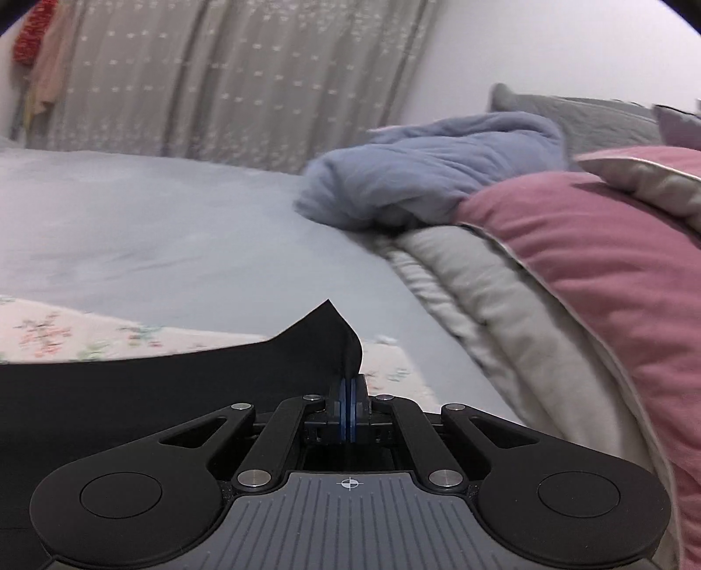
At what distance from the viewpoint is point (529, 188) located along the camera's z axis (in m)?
0.355

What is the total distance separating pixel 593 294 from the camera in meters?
0.217

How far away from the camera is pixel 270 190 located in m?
0.735

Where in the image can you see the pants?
(153, 386)

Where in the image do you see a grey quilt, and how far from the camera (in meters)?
(495, 298), 0.329 meters

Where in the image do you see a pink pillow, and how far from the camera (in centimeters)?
(591,254), 22.8 centimeters

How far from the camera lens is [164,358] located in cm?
19.7

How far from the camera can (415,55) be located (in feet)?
5.082

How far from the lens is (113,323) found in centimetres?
21.7

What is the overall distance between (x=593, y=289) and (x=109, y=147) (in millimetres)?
2173

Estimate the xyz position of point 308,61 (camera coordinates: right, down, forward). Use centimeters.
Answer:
(-25.9, -136.2, 147.9)

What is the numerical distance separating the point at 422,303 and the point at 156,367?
335 millimetres

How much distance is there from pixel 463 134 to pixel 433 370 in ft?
2.366

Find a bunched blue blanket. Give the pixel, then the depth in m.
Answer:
(430, 166), 0.497 m

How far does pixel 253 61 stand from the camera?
4.586ft

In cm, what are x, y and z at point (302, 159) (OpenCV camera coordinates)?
(-30.7, -84.5, 180.1)

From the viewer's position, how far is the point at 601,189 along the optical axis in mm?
279

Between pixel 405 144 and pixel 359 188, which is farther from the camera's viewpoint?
pixel 405 144

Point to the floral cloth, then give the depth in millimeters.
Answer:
(88, 337), 191 millimeters

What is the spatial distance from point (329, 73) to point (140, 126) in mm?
1128

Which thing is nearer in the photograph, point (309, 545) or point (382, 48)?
point (309, 545)

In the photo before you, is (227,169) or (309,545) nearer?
(309,545)
